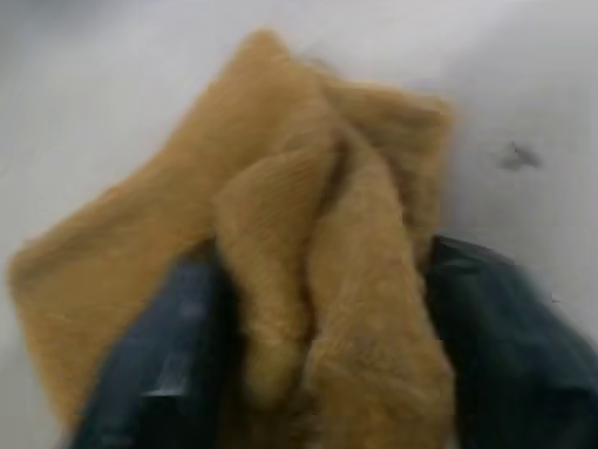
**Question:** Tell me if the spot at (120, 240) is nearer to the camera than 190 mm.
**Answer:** Yes.

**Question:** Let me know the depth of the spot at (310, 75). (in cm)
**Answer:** 10.6

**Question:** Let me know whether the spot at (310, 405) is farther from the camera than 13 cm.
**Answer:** No.

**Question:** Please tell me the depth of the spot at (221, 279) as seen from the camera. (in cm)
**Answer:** 7.6

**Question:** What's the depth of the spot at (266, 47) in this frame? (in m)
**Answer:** 0.111

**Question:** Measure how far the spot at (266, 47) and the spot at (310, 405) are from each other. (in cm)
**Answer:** 8.3

